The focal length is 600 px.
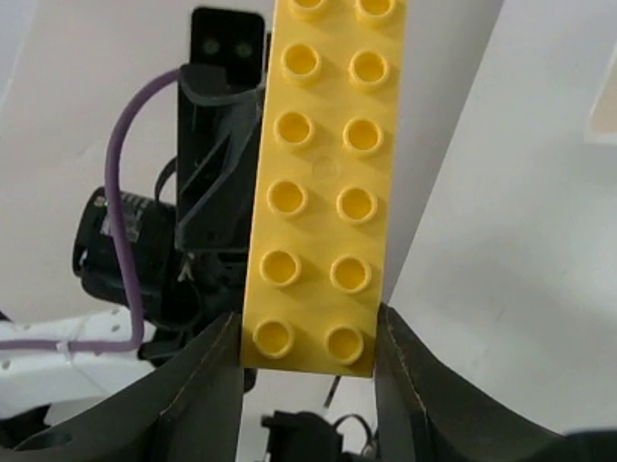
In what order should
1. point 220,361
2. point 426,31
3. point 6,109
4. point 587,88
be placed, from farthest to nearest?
point 426,31 → point 6,109 → point 587,88 → point 220,361

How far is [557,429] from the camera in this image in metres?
0.397

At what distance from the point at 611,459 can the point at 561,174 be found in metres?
0.515

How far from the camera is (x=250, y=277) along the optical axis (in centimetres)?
13.0

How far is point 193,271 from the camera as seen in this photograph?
1.171 feet

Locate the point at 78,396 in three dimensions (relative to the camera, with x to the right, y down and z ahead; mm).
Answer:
(-175, 126, 458)

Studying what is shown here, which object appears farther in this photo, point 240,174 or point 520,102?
point 520,102

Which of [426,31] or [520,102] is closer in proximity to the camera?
[520,102]

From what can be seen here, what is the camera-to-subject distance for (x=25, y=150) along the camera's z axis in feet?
2.551

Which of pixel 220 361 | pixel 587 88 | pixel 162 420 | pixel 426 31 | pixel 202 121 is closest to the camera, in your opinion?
pixel 162 420

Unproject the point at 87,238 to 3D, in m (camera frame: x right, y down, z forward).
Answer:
(-0.125, 0.004, 0.344)

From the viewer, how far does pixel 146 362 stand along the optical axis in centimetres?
40.4

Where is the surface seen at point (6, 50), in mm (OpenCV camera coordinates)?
(-377, -225, 762)

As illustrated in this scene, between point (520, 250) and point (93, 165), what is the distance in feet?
1.803

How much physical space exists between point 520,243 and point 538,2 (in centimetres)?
31.3

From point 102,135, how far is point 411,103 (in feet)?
1.376

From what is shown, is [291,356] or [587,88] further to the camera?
[587,88]

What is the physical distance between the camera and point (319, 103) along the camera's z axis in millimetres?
131

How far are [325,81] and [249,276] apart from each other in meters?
0.046

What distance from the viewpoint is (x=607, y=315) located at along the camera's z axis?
38.8 cm

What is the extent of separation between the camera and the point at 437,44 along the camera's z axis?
2.737 ft

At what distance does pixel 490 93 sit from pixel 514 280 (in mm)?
290

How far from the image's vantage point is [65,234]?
796mm
